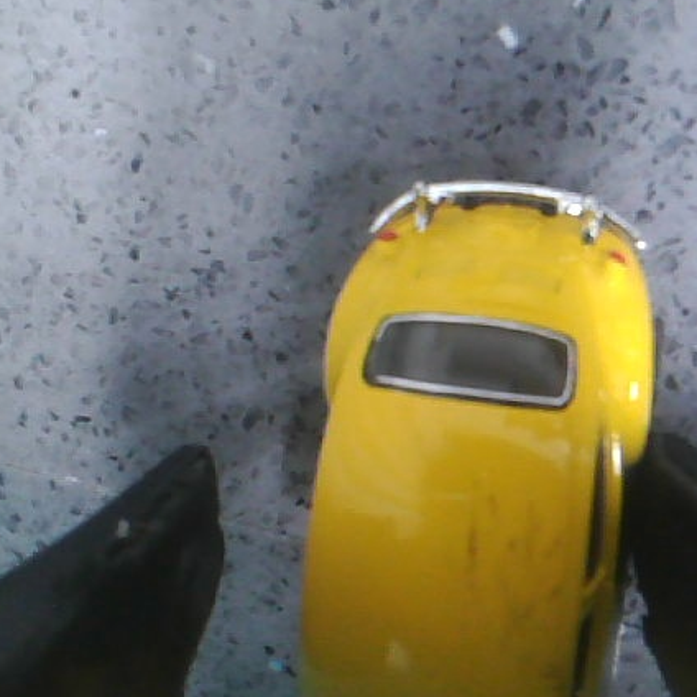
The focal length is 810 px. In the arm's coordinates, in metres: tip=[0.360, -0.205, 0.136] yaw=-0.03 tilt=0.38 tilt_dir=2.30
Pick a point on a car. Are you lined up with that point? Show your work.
Car: pixel (489, 373)
Spot straight below the gripper: (419, 539)
Offset right in the picture ≈ 0.012 m
Offset up in the picture ≈ 0.027 m
Picture right, in the arm's axes = (cos(yaw), sin(yaw)) = (cos(-0.03), sin(-0.03)) = (1.000, -0.030)
Picture up, in the arm's axes = (-sin(yaw), cos(yaw)) = (0.030, 1.000)
Move = offset right * picture right + offset up * picture up = 0.012 * (1.000, -0.030) + 0.027 * (0.030, 1.000) = (0.013, 0.027) m
Goal = tip + move = (0.360, -0.205) + (0.013, 0.027) = (0.373, -0.178) m
Distance to move = sqrt(0.013^2 + 0.027^2) = 0.030 m
Lined up (within 0.02 m)? 0.030 >= 0.02, so no
